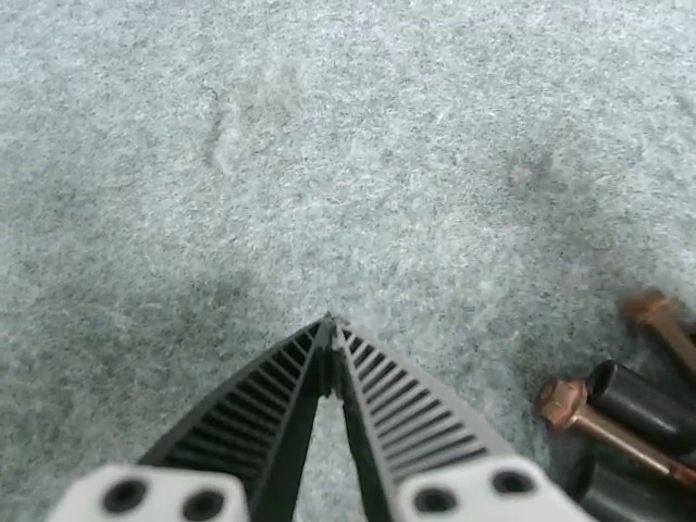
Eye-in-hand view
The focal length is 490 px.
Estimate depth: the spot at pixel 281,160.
21.3cm

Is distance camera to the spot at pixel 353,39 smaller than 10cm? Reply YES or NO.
NO

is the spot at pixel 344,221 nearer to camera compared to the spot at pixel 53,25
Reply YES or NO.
YES

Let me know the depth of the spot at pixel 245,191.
20.7cm

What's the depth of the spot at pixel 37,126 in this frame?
21.8cm

